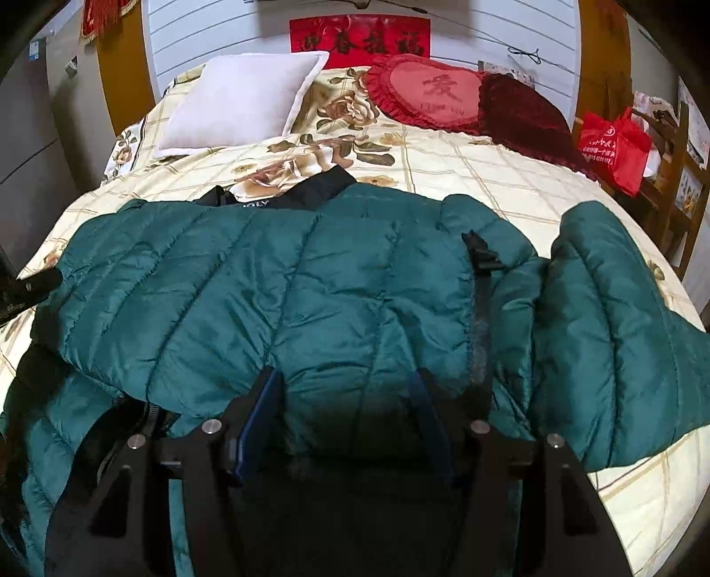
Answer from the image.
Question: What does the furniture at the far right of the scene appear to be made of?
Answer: Wood

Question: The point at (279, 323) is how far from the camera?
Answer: 4.7 inches.

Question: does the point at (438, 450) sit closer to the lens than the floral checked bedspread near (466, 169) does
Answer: Yep.

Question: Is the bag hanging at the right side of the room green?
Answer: No, the bag is red.

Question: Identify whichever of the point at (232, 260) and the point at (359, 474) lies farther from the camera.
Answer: The point at (232, 260).

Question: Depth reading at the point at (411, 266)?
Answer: 5.0 inches.

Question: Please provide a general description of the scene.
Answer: A dark teal quilted garment lies on a bed with a cream, flower-patterned cover, and the dark jaws of a gripper are visible in the foreground. Several cushions rest toward the far side of the bed, near a red sign with dark characters. A red bag and a wooden piece of furniture can be seen on the right.

